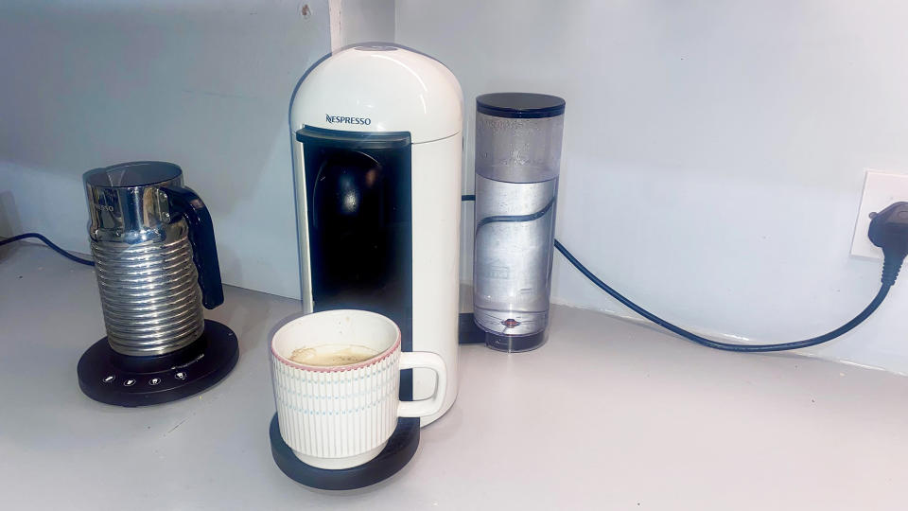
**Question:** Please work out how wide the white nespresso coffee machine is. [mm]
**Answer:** 126 mm

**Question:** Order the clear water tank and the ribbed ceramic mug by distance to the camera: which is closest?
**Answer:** the ribbed ceramic mug

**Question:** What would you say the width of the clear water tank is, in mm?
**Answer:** 73 mm

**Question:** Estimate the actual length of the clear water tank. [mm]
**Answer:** 243 mm

